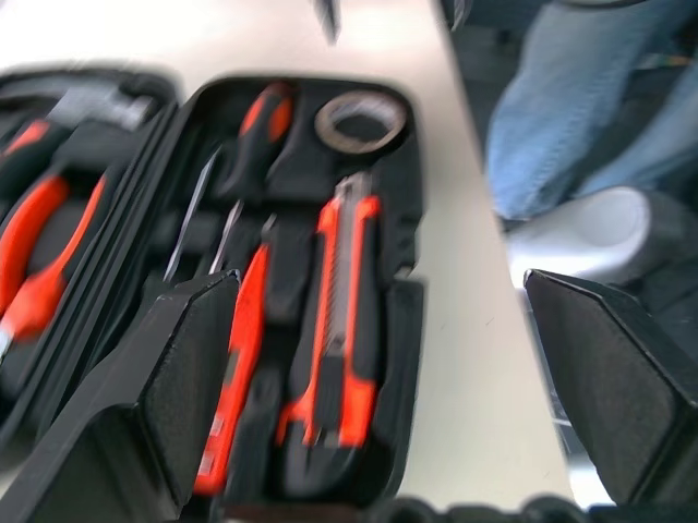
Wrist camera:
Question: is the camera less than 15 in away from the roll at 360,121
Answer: Yes.

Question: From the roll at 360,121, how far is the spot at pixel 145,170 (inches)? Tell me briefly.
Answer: Estimated: 5.0 in.

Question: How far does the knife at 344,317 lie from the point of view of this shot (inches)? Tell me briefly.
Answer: Roughly 7.5 in.

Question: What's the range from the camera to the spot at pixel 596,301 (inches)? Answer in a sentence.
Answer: The depth is 2.9 in.

